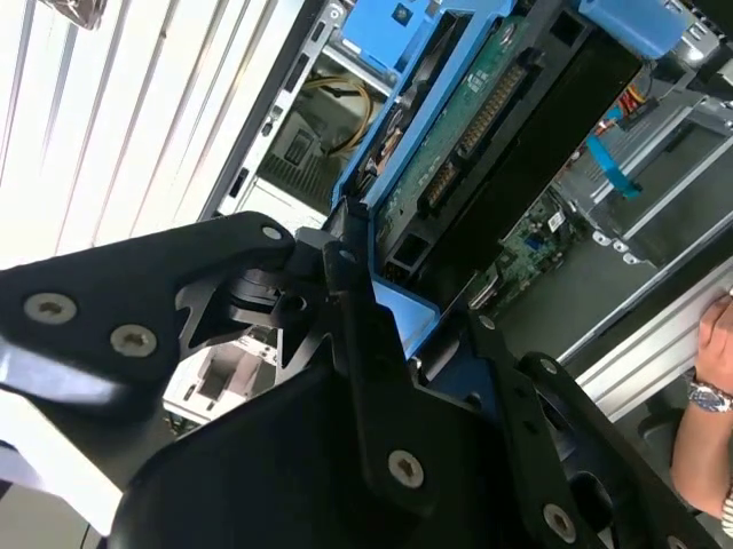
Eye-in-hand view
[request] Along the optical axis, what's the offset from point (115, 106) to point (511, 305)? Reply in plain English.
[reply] Just about 3 inches.
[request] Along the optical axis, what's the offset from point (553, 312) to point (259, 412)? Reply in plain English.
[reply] Just about -16 inches.
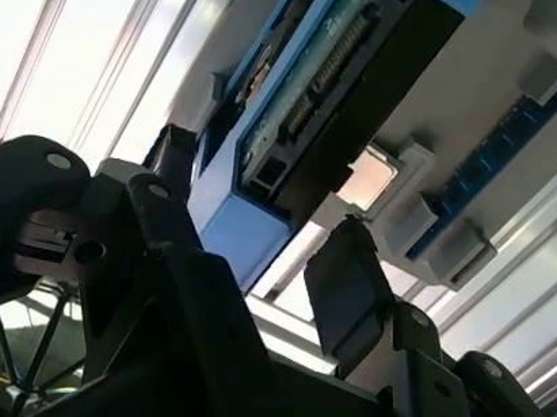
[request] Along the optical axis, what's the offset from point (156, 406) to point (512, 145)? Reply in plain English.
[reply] Just about 9 inches.
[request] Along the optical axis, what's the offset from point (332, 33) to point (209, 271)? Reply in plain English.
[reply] Just about -2 inches.
